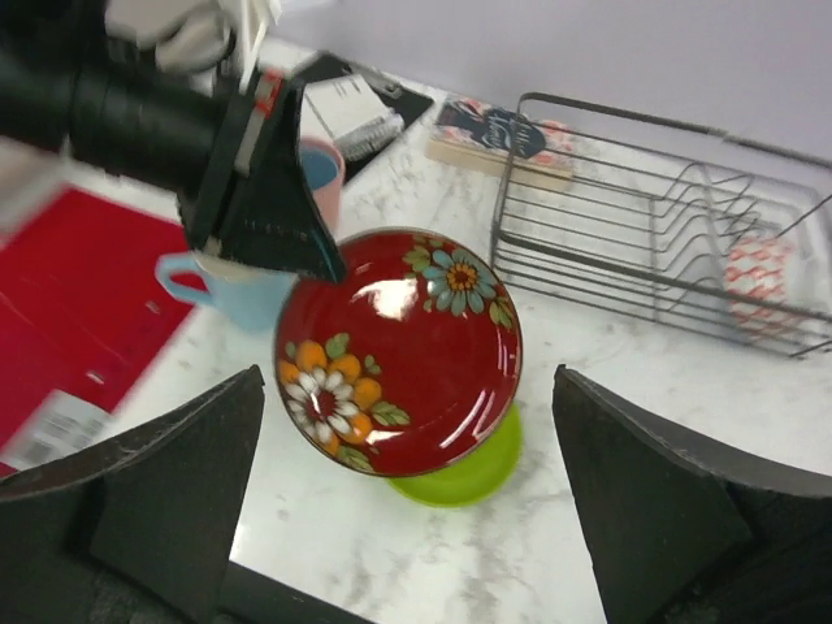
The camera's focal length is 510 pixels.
> Check: the blue mug located at column 241, row 289 lies to the left of the end effector?
Yes.
> What depth does the camera see the blue mug located at column 241, row 289 at, in centimeters? Just the number.
44.3
> Looking at this frame, how far are the fingertips from the red plate located at column 404, row 352, in centimeters? Just the number.
18.8
> Is the pink cup located at column 326, row 167 inside 32 centimeters of the manipulator's finger tips?
No.
